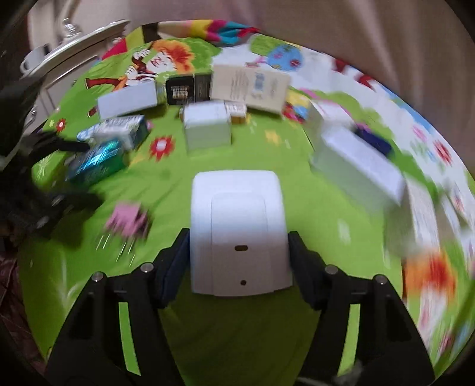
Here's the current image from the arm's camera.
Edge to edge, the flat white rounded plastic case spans 2.3in.
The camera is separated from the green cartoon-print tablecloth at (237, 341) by 3.5in.
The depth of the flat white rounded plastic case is 4.0in.
